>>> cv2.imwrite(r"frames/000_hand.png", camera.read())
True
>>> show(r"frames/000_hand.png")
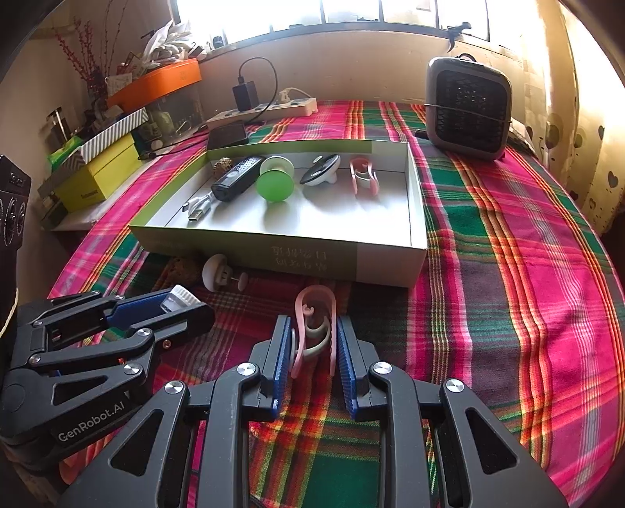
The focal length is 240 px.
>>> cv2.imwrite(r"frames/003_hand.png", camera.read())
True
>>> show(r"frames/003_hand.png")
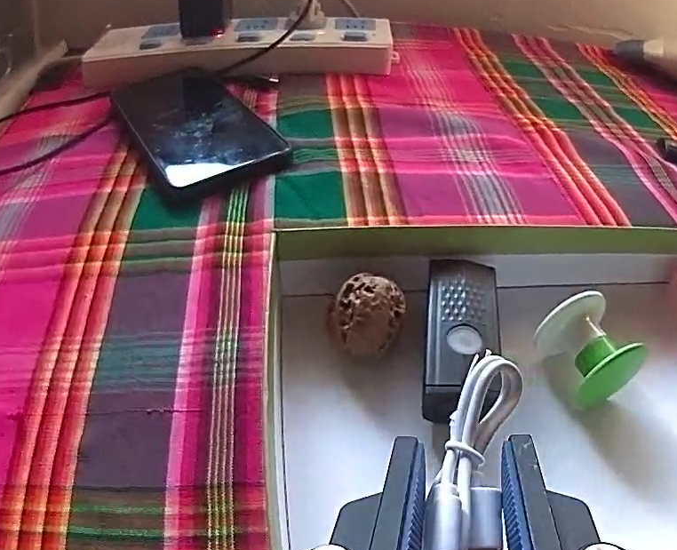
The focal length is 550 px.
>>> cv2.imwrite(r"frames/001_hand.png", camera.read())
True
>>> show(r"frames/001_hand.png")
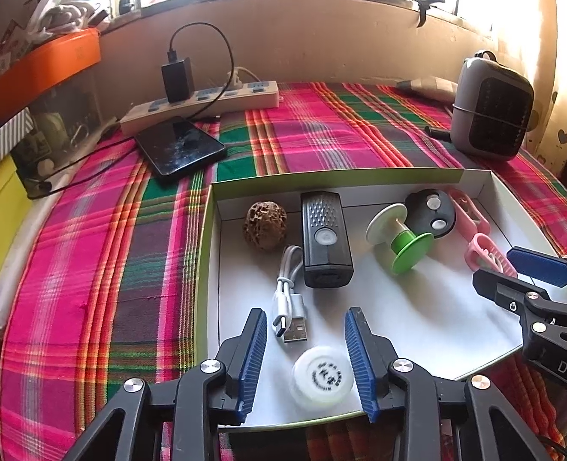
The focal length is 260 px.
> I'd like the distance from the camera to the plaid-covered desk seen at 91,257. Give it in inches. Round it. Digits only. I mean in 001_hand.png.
7
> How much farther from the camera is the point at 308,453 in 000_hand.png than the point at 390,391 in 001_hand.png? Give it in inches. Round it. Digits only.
1
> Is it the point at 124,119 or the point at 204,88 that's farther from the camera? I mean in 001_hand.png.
point at 204,88
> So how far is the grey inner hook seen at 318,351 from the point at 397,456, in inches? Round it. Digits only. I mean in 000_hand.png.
3
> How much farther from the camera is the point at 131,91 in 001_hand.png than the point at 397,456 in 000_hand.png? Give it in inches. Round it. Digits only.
15
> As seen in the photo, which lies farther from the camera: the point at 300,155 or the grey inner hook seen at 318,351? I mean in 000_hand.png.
point at 300,155
